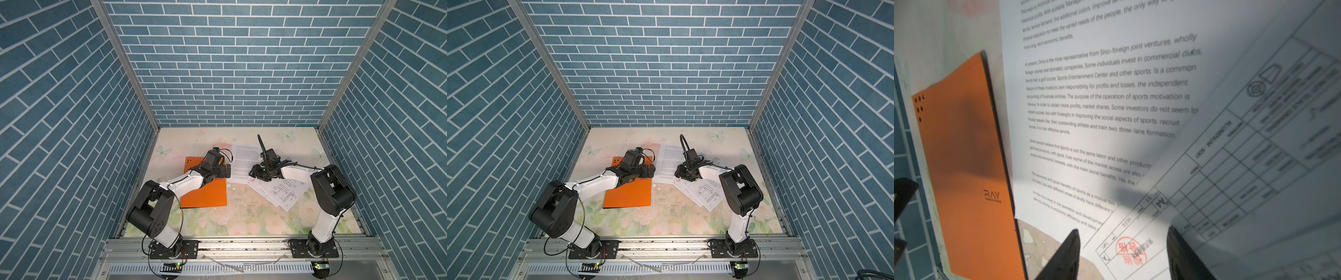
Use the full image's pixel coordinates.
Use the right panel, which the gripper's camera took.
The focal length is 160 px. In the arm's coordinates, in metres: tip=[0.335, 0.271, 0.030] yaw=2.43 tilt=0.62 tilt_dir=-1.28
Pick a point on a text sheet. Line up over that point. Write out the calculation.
Text sheet: at (1111, 96)
Spot straight below the gripper: (1131, 222)
Gap right in the image ≈ -0.013 m
Gap up in the image ≈ 0.078 m
Image right, in the arm's axes = (cos(yaw), sin(yaw)) = (cos(2.43), sin(2.43)) = (-0.757, 0.653)
Image up, in the arm's axes = (-sin(yaw), cos(yaw)) = (-0.653, -0.757)
Move = gap right × image right + gap up × image up = -0.013 × (-0.757, 0.653) + 0.078 × (-0.653, -0.757) = (-0.041, -0.068) m
Goal = tip + move = (0.335, 0.271) + (-0.041, -0.068) = (0.294, 0.203) m
Length of the move = √((-0.041)² + (-0.068)²) = 0.079 m
Lined up already (within 0.02 m)? 0.079 ≥ 0.02, so no
